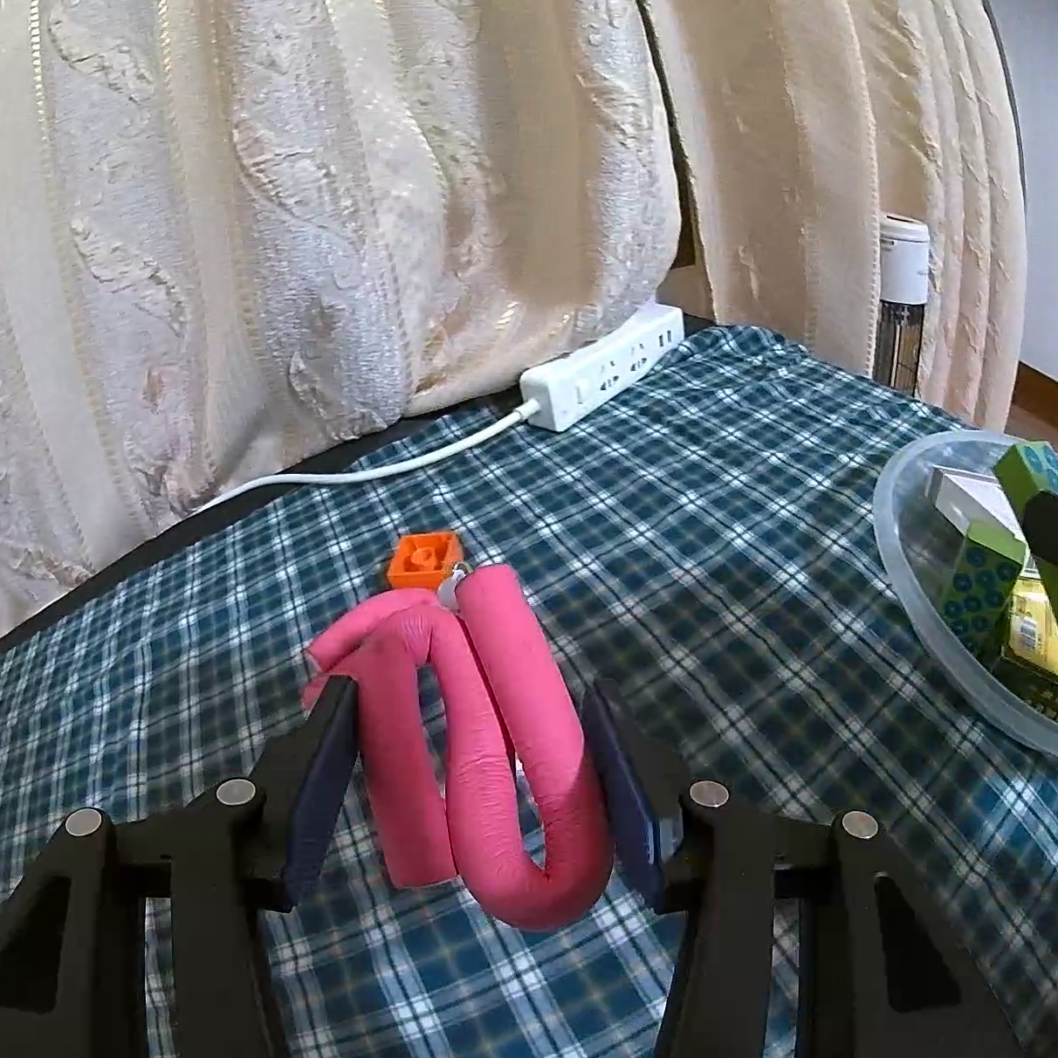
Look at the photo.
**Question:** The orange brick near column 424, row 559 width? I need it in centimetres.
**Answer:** About 3.8 cm

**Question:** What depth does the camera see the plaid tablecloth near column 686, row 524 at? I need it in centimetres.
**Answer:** About 27.5 cm

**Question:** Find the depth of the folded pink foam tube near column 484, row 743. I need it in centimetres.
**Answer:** About 9.8 cm

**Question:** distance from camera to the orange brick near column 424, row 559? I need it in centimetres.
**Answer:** About 28.5 cm

